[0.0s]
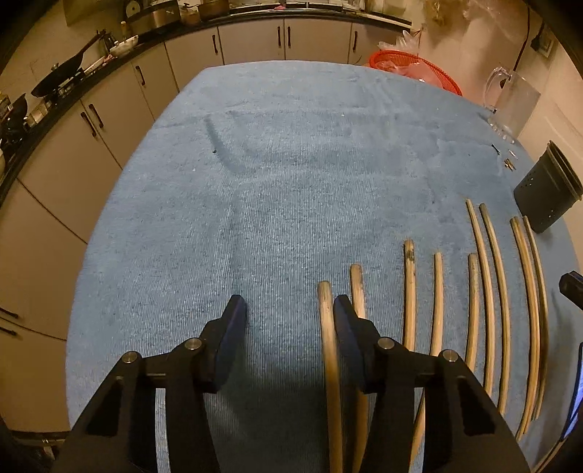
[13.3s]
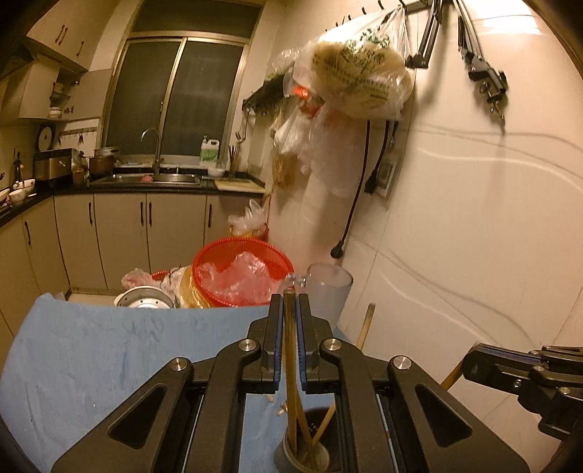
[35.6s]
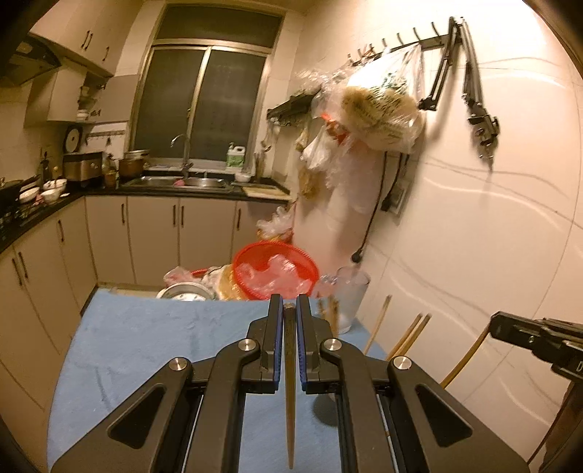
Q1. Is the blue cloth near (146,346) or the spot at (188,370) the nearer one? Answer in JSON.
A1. {"value": "spot at (188,370)"}

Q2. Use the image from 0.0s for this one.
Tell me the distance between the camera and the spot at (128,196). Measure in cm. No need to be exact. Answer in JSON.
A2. {"value_cm": 16}

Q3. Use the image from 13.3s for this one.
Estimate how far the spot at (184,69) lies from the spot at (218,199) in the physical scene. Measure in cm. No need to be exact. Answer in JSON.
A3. {"value_cm": 124}

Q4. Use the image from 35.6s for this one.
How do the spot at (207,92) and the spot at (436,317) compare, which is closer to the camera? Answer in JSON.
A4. {"value": "spot at (436,317)"}

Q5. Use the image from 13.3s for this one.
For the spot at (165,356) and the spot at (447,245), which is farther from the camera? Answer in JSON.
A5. {"value": "spot at (447,245)"}

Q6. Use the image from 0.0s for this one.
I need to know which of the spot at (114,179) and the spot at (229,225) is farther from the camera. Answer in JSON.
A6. {"value": "spot at (114,179)"}

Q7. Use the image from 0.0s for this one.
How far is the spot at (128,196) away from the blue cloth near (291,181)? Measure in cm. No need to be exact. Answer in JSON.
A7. {"value_cm": 15}

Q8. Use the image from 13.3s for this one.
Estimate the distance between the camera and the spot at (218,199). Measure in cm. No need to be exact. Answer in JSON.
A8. {"value_cm": 123}

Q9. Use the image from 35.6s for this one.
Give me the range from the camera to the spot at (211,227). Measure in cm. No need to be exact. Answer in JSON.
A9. {"value_cm": 137}

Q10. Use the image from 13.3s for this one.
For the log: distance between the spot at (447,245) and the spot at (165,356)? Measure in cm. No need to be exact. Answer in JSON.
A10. {"value_cm": 52}

